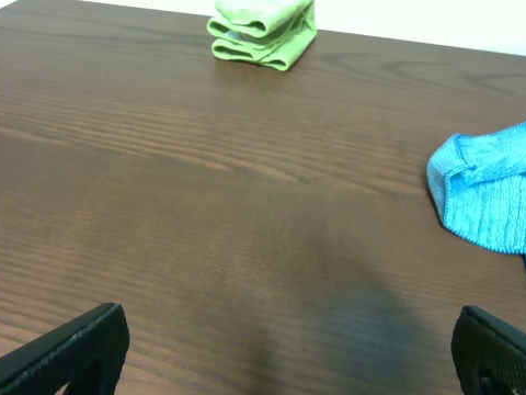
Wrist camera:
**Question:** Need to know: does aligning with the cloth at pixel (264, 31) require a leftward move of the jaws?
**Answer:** yes

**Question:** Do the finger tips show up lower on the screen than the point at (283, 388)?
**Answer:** no

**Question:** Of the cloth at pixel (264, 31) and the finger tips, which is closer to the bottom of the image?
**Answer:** the finger tips

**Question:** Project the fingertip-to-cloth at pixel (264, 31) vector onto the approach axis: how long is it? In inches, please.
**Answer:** 15.8in

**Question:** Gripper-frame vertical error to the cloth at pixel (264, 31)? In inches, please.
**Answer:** up by 2.5in

